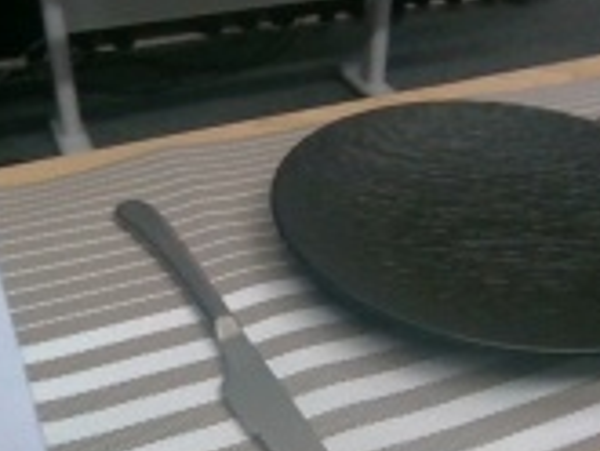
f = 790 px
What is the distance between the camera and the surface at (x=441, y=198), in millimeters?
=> The depth is 395 mm.
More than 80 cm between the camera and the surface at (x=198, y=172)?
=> nope
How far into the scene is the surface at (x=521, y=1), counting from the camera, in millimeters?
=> Approximately 2633 mm.
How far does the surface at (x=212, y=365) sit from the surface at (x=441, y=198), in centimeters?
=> Estimated: 15.4 cm.
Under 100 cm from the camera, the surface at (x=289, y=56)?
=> nope
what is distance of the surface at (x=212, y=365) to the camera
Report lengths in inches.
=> Somewhere near 11.9 in.
